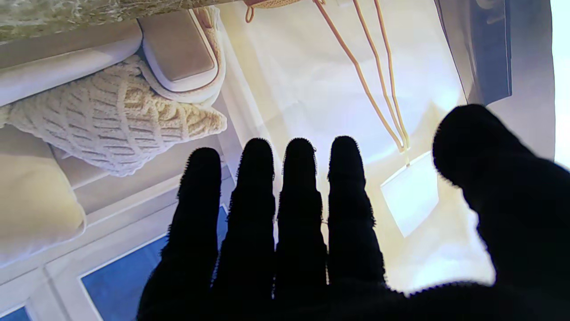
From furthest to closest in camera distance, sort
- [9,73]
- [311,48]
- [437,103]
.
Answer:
[437,103] → [311,48] → [9,73]

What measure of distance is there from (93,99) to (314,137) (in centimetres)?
36.0

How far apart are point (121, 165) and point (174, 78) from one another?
15.8 centimetres

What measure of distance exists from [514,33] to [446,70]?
52.4cm

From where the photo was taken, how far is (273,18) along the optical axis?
18.00 inches

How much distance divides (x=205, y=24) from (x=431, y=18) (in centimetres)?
60.6

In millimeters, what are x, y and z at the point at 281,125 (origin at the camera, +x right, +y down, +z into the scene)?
(-8, -58, 444)

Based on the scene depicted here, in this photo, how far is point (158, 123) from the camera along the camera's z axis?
377mm

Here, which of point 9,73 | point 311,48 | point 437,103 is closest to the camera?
point 9,73

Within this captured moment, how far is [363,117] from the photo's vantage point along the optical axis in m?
0.519

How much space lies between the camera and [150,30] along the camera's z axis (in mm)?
376

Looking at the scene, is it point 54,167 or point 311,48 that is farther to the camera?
point 311,48

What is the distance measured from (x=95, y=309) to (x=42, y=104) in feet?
0.996

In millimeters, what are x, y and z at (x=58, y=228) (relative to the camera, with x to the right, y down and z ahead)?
(-318, 99, 334)

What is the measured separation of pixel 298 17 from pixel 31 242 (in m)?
0.559

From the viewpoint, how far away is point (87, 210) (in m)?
0.350

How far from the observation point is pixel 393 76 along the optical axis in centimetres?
56.5

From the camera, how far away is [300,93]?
463 millimetres

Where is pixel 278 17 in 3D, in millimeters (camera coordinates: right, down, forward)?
(-14, -267, 462)

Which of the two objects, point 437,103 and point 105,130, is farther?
point 437,103

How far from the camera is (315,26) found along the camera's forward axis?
489 mm

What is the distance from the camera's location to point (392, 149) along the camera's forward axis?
1.855 ft
